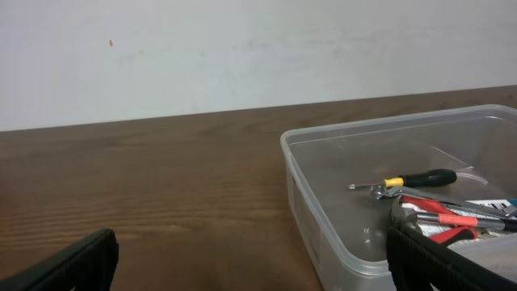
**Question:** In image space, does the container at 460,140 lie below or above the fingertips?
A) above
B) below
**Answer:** A)

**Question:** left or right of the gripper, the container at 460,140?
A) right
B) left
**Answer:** A)

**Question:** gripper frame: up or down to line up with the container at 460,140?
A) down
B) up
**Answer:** A)

